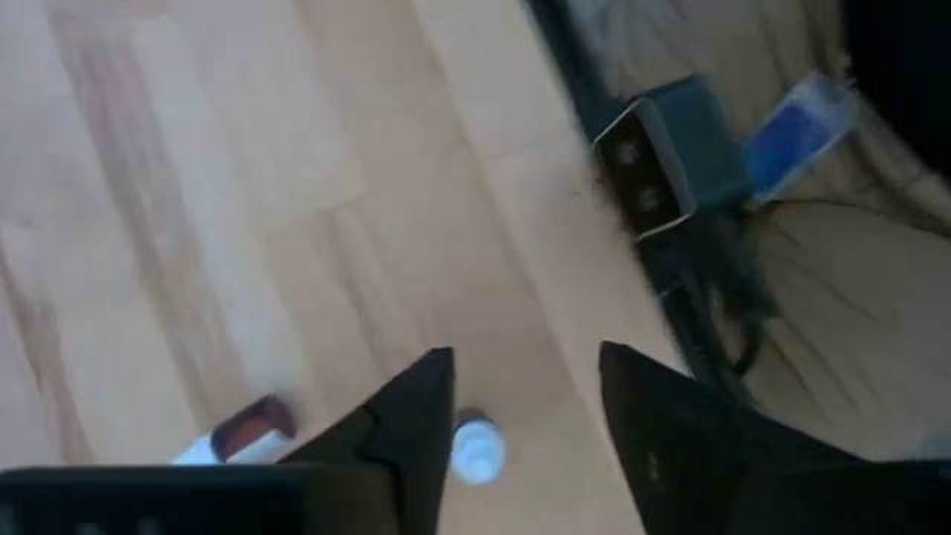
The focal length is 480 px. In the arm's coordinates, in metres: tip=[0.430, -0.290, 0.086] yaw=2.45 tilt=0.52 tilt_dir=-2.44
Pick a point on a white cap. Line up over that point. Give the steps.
White cap: at (477, 440)
Going straight down, the gripper lands at: (485, 355)
Offset right in the picture ~ -0.007 m
Offset up in the picture ~ -0.026 m
Picture right, in the arm's axes = (cos(yaw), sin(yaw)) = (cos(2.45), sin(2.45)) = (-0.770, 0.638)
Picture up, in the arm's axes = (-sin(yaw), cos(yaw)) = (-0.638, -0.770)
Move = offset right * picture right + offset up * picture up = -0.007 * (-0.770, 0.638) + (-0.026) * (-0.638, -0.770) = (0.022, 0.016) m
Goal = tip + move = (0.430, -0.290) + (0.022, 0.016) = (0.452, -0.274) m
Length of the move = sqrt(0.022**2 + 0.016**2) = 0.027 m
Lined up to begin with (within 0.02 m)? 0.027 >= 0.02, so no
